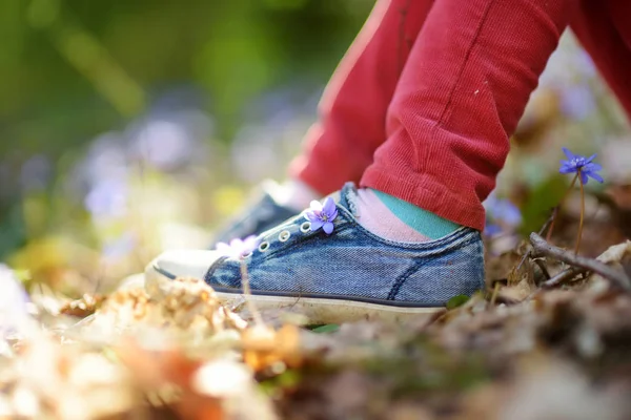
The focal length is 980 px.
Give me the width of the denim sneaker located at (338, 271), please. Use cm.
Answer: about 7.9 centimetres
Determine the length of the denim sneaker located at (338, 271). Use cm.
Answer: about 19.6 centimetres
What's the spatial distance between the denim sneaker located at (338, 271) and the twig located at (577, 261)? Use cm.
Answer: about 14.1 centimetres
